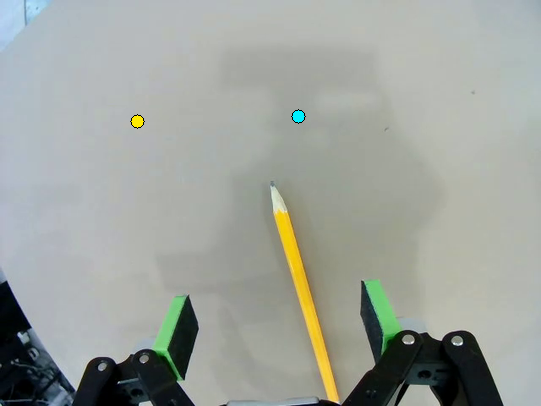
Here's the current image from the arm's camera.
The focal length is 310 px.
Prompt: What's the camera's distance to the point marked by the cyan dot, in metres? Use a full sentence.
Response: The camera sees the point marked by the cyan dot at a depth of 0.150 meters.

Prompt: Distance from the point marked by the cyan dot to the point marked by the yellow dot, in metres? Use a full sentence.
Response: Measured point to point, the point marked by the yellow dot and the point marked by the cyan dot are 0.092 meters apart.

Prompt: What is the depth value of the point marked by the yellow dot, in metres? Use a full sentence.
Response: The range from the camera to the point marked by the yellow dot is 0.161 meters.

